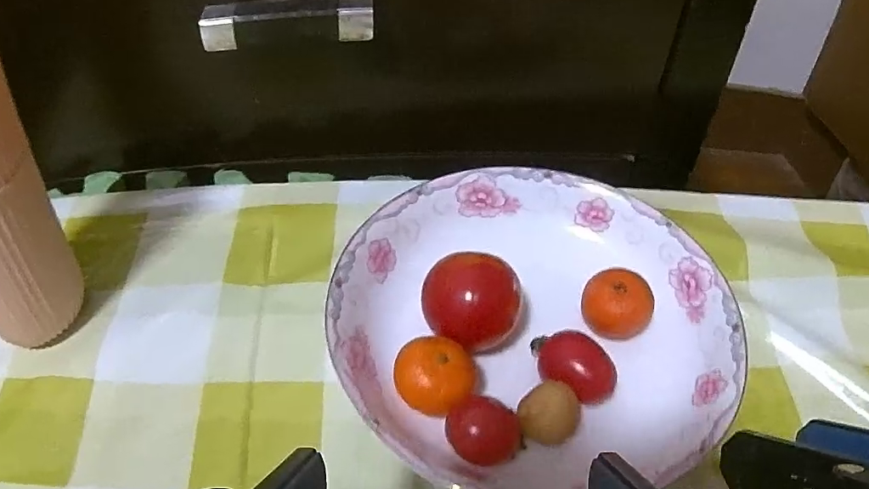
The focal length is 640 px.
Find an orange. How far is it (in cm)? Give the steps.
Position in the image: (431, 371)
Opposite edges: (402, 398), (464, 348)
Apparent size = √((464 - 402)² + (398 - 348)²) = 80 px
Real size ≈ 3.1 cm
Distance from the camera = focal length × real size / apparent size = 640 × 3.1 / 80 = 24.8 cm
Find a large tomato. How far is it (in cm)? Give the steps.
Position in the image: (470, 293)
Opposite edges: (427, 275), (516, 320)
Apparent size = √((516 - 427)² + (320 - 275)²) = 100 px
Real size ≈ 4.2 cm
Distance from the camera = focal length × real size / apparent size = 640 × 4.2 / 100 = 26.9 cm
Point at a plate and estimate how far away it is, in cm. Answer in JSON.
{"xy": [559, 229], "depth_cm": 32.7}
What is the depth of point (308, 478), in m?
0.132
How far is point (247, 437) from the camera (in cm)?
25.5
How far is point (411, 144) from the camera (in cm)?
38.7
